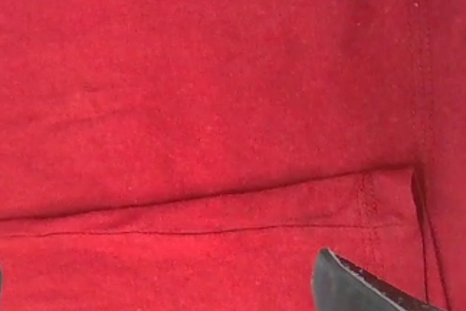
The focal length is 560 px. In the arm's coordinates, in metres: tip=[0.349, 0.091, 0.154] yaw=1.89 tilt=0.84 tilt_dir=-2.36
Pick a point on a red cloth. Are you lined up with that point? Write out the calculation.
Red cloth: pixel (179, 77)
Spot straight below the gripper: (283, 199)
Offset right in the picture ~ -0.055 m
Offset up in the picture ~ 0.059 m
Picture right, in the arm's axes = (cos(yaw), sin(yaw)) = (cos(1.89), sin(1.89)) = (-0.314, 0.949)
Picture up, in the arm's axes = (-sin(yaw), cos(yaw)) = (-0.949, -0.314)
Move = offset right * picture right + offset up * picture up = -0.055 * (-0.314, 0.949) + 0.059 * (-0.949, -0.314) = (-0.039, -0.071) m
New position = tip + move = (0.349, 0.091) + (-0.039, -0.071) = (0.310, 0.020) m
Length of the move = sqrt((-0.039)**2 + (-0.071)**2) = 0.081 m
Lined up (within 0.02 m)? 0.081 >= 0.02, so no
